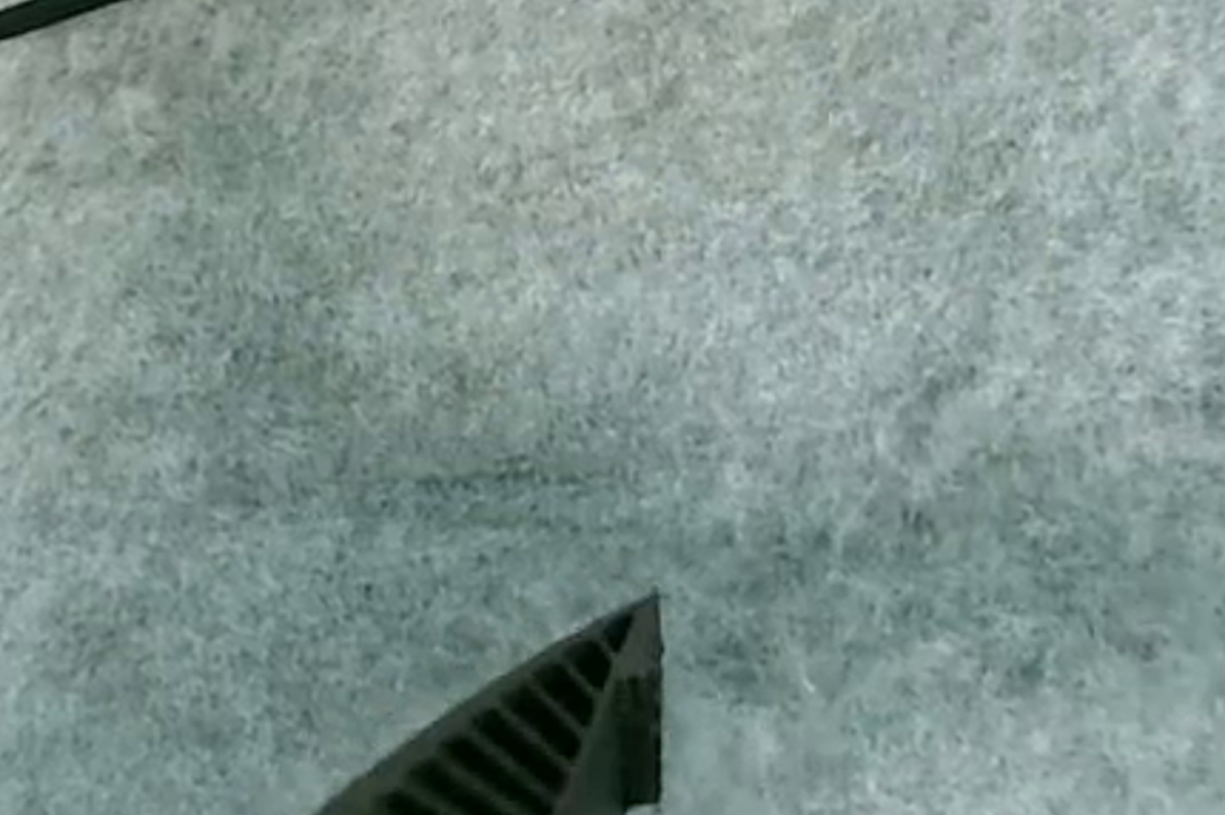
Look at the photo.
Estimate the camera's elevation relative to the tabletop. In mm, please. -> Roughly 167mm.
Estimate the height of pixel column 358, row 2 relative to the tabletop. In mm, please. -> Roughly 0mm.
